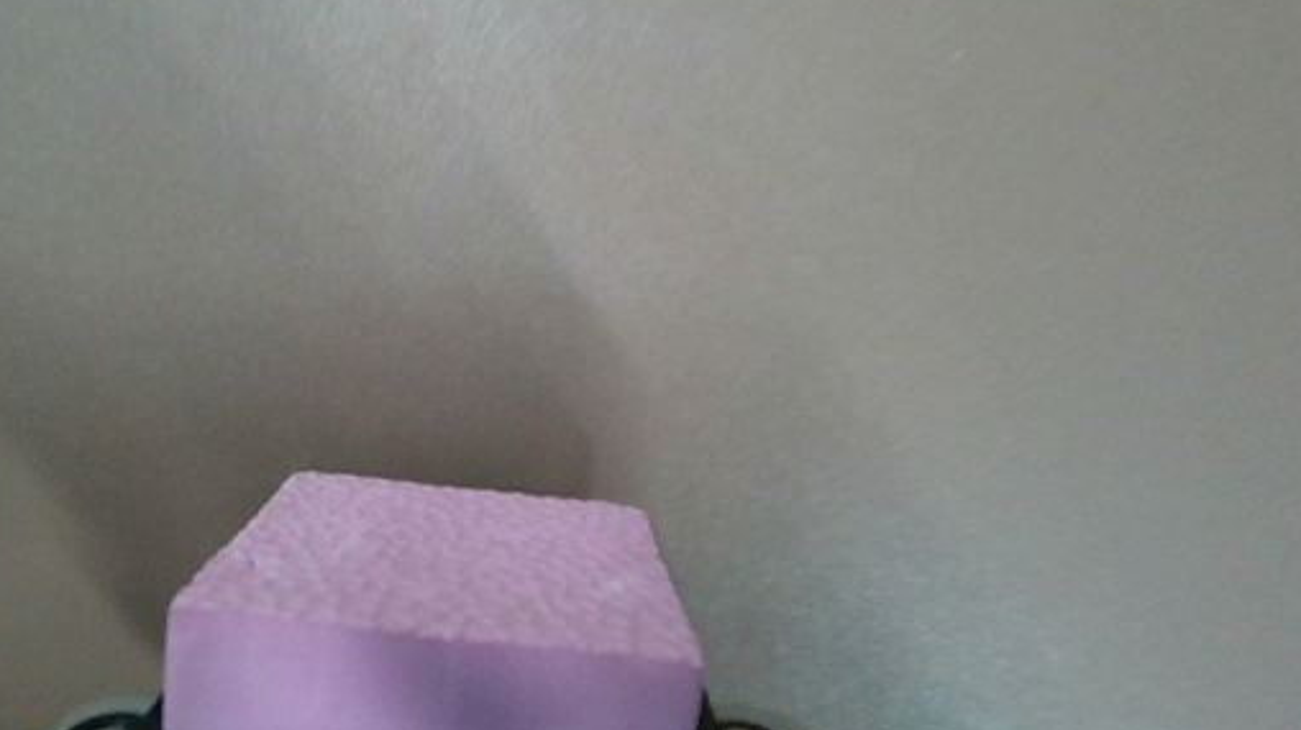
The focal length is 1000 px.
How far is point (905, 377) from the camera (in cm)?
17.8
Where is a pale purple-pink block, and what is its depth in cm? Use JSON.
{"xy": [434, 690], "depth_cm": 10.6}
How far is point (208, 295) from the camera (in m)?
0.177
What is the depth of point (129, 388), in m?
0.178
